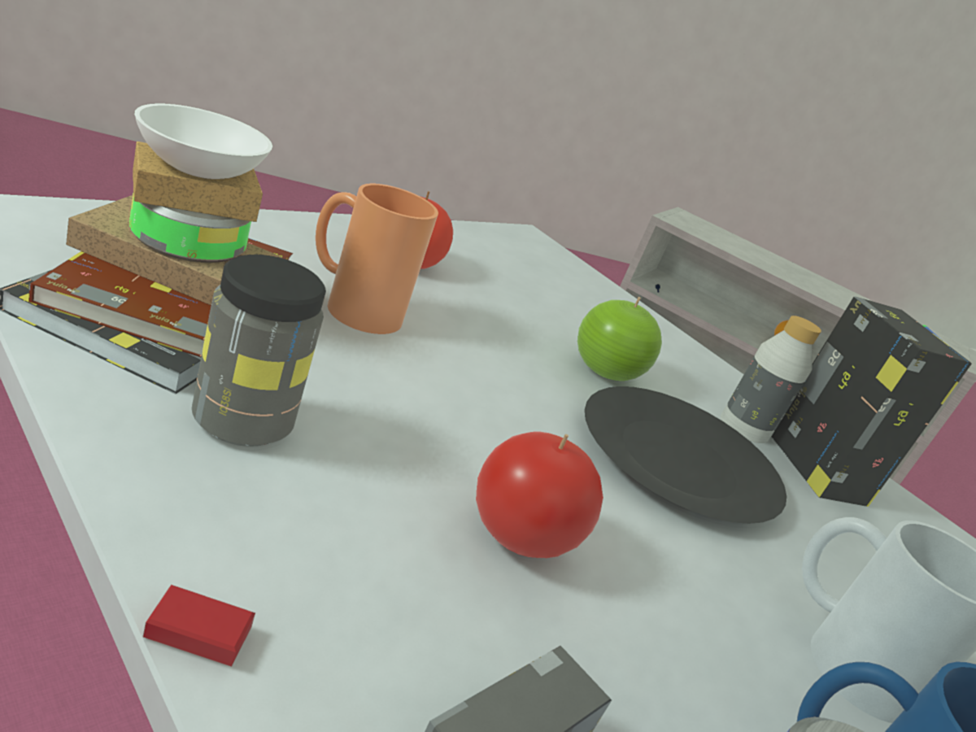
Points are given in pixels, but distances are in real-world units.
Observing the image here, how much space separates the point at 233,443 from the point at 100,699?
0.929m

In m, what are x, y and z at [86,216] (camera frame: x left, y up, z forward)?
(0.297, 0.110, 0.585)

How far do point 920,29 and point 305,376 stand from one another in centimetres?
416.0

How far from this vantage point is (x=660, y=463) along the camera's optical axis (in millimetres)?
665

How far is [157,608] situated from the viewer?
369mm

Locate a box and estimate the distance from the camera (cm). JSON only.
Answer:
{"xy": [866, 401], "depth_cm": 68.5}

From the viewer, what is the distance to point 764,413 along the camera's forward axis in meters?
0.754

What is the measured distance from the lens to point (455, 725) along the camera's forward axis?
33.2cm

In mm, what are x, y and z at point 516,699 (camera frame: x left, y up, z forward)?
(-13, -149, 354)

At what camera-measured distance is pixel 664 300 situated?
171.5 cm

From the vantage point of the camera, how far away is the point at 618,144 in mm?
3669

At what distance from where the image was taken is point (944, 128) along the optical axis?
4.024 metres

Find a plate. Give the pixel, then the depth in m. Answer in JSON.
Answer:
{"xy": [685, 455], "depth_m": 0.691}

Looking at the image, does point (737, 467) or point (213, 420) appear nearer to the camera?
point (213, 420)

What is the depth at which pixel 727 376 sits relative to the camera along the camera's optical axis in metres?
0.894

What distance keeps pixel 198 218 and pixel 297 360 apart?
0.156 metres

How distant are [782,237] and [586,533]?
403.9 cm

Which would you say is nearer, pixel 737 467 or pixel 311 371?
pixel 311 371

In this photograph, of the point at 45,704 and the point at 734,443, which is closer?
the point at 734,443
